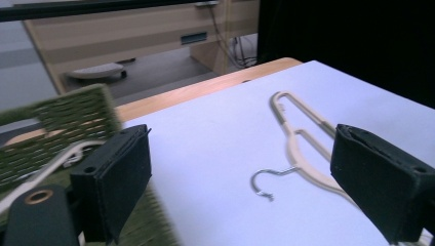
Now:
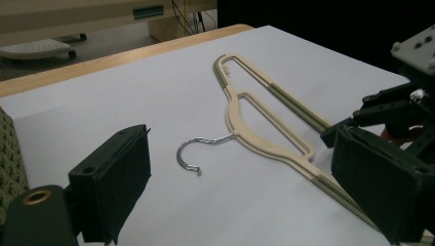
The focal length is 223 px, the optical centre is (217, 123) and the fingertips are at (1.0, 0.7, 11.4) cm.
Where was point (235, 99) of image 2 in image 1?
[292, 135]
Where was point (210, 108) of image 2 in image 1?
[272, 142]
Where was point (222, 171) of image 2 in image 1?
[289, 199]
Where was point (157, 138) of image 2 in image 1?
[232, 168]
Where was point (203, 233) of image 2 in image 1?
out of view
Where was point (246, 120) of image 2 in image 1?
[304, 155]
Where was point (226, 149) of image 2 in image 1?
[290, 180]
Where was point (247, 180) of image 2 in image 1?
[311, 208]
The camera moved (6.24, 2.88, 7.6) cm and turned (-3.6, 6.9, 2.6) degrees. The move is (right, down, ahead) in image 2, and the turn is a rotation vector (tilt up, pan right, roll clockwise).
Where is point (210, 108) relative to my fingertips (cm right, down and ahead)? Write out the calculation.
In image 1: (272, 142)
Lens distortion: small
Corrected for the turn = (272, 142) rotated by (3.6, -6.9, -2.6) degrees = (245, 126)
Parallax in x = 245 - 210 = 35 px
Pixels from centre = 245 - 217 = 28 px
Depth = (focal length * move right - pixels from centre * move ahead) / parallax = (223 * 6.24 - 28 * 7.6) / 35 = (1391.52 - 212.8) / 35 = 1178.72 / 35 = 33.7 cm
Right of the camera = (x - centre x) * depth / focal length = (210 - 217) * 33.7 / 223 = -1.1 cm
Down from the camera = (y - centre y) * depth / focal length = (108 - 123) * 33.7 / 223 = -2.3 cm
Offset = (right, down, depth) - fingertips = (-1.1, -2.3, 33.7) - (1.0, 0.7, 11.4) = (-2.1, -3.0, 22.3) cm
Between the fingers? no
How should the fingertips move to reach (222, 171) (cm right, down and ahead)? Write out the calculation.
In image 1: (289, 199)
Lens distortion: small
Corrected for the turn = (289, 199) rotated by (3.6, -6.9, -2.6) degrees = (262, 179)
Parallax in x = 262 - 222 = 40 px
Pixels from centre = 262 - 217 = 45 px
Depth = (focal length * move right - pixels from centre * move ahead) / parallax = (223 * 6.24 - 45 * 7.6) / 40 = (1391.52 - 342) / 40 = 1049.52 / 40 = 26.2 cm
Right of the camera = (x - centre x) * depth / focal length = (222 - 217) * 26.2 / 223 = 0.6 cm
Down from the camera = (y - centre y) * depth / focal length = (171 - 123) * 26.2 / 223 = 5.6 cm
Offset = (right, down, depth) - fingertips = (0.6, 5.6, 26.2) - (1.0, 0.7, 11.4) = (-0.4, 4.9, 14.8) cm
Between the fingers? no
